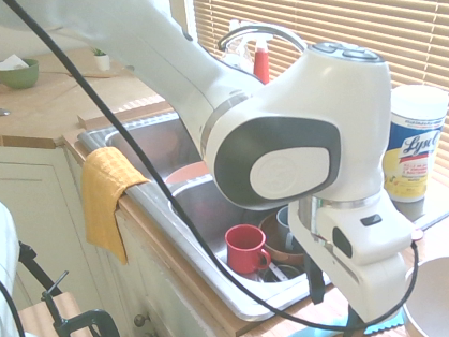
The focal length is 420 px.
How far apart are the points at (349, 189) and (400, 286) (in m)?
0.108
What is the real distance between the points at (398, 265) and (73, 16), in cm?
33.1
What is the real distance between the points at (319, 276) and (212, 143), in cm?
27.9
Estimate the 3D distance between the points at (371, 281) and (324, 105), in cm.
16.7
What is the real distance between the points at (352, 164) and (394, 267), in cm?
10.8
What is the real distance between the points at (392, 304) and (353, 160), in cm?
15.0
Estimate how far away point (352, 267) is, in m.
0.435
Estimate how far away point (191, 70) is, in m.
0.394
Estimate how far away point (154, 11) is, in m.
0.351
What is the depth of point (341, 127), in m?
0.352
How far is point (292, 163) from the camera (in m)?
0.338
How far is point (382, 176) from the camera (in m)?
0.413
